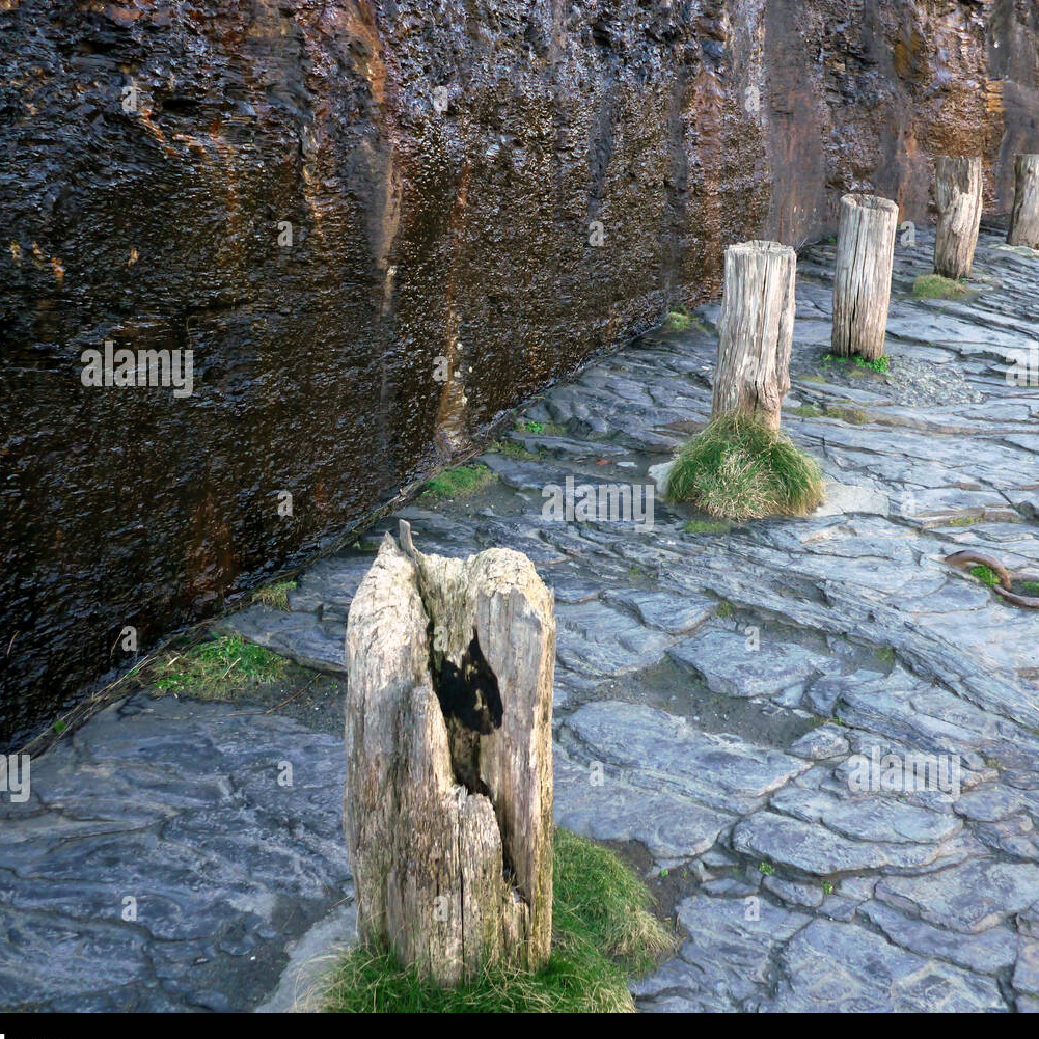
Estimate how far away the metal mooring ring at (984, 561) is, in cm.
583.6
